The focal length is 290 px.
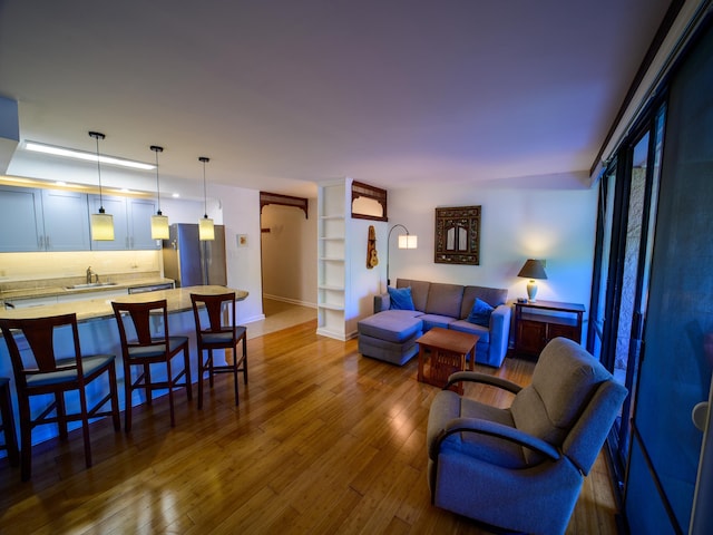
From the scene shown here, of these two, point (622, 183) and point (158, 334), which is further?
point (158, 334)

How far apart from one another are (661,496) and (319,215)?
4503 millimetres

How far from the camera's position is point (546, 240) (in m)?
4.11

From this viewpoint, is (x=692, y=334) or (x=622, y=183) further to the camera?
(x=622, y=183)

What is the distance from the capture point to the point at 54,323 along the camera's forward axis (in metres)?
1.92

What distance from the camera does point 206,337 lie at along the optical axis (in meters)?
2.91

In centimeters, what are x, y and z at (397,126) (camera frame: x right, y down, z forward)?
(35, -120, 243)

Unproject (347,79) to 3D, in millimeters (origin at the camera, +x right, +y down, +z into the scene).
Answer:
(-57, -1136, 1728)

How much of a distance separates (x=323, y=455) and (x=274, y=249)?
20.0 feet

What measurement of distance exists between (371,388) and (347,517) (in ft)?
4.98

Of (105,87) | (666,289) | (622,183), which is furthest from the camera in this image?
(622,183)

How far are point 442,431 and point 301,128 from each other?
2493mm

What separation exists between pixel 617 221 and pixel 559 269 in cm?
166

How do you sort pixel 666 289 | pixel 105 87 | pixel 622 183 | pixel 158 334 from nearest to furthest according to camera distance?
pixel 666 289
pixel 105 87
pixel 622 183
pixel 158 334

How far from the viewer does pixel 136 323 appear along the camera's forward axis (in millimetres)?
2398

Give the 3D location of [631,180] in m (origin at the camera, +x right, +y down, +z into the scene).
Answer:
(2.29, -0.73, 2.38)

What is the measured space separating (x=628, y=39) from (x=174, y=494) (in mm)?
3576

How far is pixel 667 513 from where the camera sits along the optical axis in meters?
1.12

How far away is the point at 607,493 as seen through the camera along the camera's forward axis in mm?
1892

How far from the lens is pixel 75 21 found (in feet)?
4.16

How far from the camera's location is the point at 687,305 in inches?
43.7

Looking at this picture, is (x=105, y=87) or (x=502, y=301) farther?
(x=502, y=301)

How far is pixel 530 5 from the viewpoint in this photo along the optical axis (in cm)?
116
